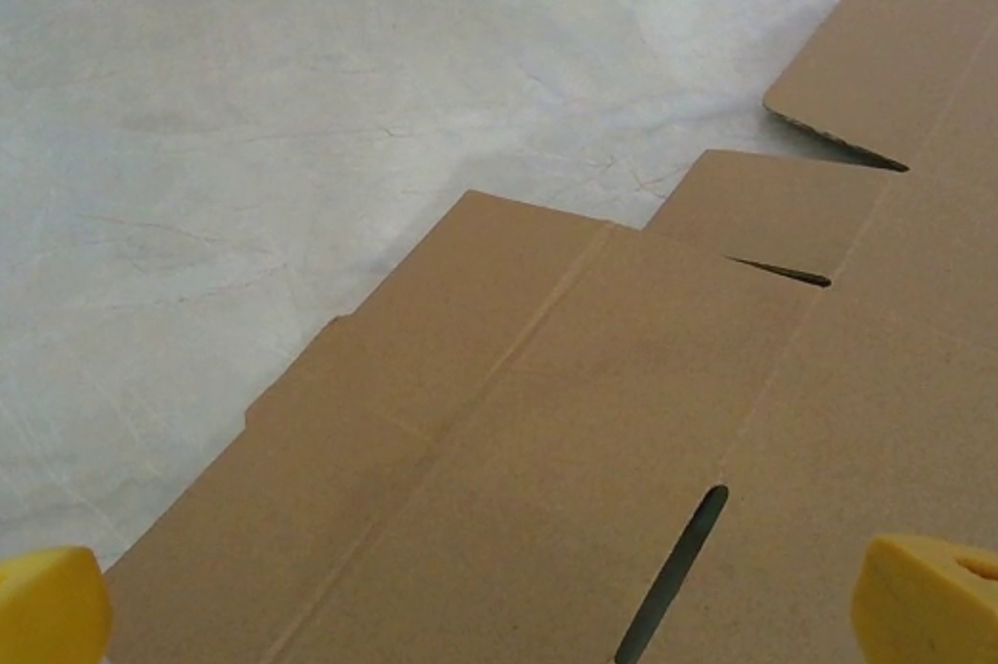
The flat paper box at (629,414) lies ahead of the gripper tips, along the gripper axis, by 6.6 cm.
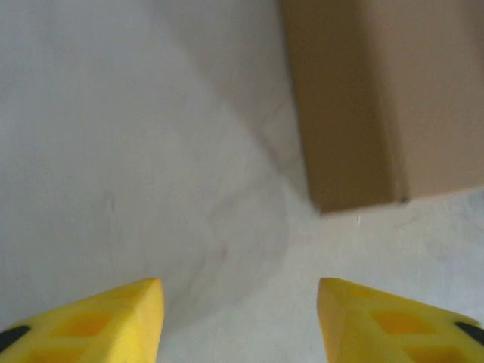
The box at (386,98) lies ahead of the gripper tips, along the gripper axis, by 5.3 cm.
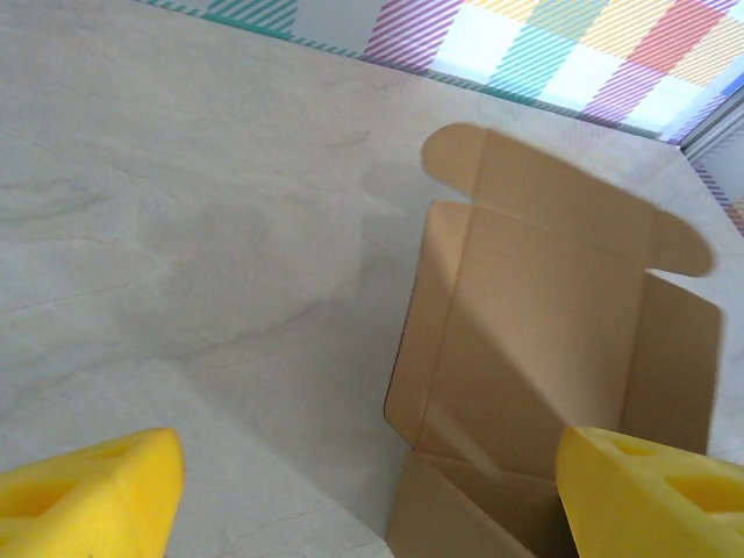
The paper box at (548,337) lies ahead of the gripper tips, along the gripper axis, by 17.3 cm.
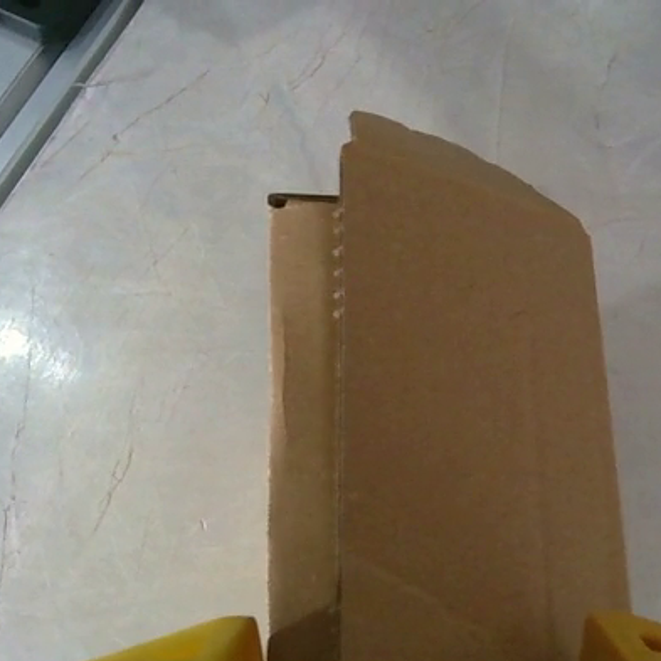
The box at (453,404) lies ahead of the gripper tips, along the gripper axis, by 2.1 cm.
